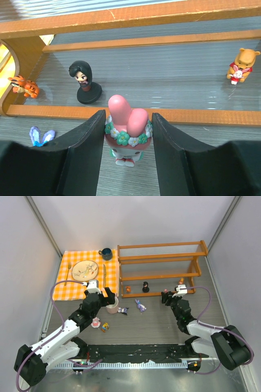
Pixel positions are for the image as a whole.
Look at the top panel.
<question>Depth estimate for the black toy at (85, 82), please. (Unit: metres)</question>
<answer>That's 0.271 metres.</answer>
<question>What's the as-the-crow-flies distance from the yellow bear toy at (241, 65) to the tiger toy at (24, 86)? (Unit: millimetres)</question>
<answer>~353 millimetres</answer>
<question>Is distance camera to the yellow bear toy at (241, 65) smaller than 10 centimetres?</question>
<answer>nope</answer>
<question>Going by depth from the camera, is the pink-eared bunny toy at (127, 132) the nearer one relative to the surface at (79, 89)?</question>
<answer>yep</answer>
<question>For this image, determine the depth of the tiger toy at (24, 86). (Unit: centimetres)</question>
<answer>Around 28.3 centimetres.</answer>
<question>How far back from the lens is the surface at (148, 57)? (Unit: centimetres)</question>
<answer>Somewhere near 32.4 centimetres.</answer>
